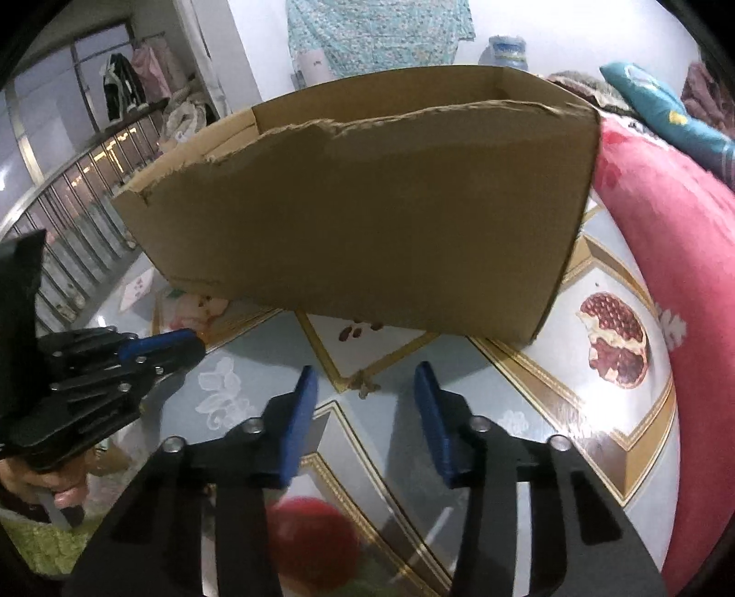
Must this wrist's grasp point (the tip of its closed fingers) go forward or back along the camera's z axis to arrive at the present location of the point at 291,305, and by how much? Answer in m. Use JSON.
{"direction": "forward", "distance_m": 0.042}

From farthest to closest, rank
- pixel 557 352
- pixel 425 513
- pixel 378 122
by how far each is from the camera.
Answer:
pixel 557 352, pixel 425 513, pixel 378 122

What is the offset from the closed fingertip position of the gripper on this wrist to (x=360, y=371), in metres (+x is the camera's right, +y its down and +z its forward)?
(-0.003, -0.002, 0.011)

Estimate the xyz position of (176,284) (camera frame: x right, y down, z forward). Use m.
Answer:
(-0.171, -0.018, 0.216)

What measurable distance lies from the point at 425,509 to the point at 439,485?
0.01 m

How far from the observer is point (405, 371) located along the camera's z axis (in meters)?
0.14

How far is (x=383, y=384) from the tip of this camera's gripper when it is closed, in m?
0.009

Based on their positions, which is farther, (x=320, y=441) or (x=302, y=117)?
(x=302, y=117)

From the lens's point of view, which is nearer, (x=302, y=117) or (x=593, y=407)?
(x=593, y=407)

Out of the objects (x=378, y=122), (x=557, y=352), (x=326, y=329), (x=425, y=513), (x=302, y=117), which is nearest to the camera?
(x=378, y=122)

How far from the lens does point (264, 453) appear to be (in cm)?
6.7

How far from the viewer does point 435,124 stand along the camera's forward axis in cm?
6.4

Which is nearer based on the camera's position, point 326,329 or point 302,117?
point 326,329

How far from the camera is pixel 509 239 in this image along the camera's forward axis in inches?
3.35

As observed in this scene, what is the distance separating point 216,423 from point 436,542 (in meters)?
0.13

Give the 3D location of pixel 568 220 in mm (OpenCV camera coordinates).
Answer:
(65, -27, 70)

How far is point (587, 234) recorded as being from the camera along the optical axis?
160 millimetres

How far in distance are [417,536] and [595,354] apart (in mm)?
122

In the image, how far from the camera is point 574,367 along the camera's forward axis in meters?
0.11

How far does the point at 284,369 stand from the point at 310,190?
9.9 cm

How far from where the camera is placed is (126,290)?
0.887 feet

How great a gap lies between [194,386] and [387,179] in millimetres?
166

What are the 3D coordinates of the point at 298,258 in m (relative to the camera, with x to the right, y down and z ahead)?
(-0.031, -0.021, 0.130)

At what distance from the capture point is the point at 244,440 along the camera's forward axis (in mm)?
70

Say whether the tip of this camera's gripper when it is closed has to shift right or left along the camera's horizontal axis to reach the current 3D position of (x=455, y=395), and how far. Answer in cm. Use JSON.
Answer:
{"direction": "right", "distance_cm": 3.1}

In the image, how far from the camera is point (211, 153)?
23.8 centimetres

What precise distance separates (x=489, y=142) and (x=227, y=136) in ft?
1.00
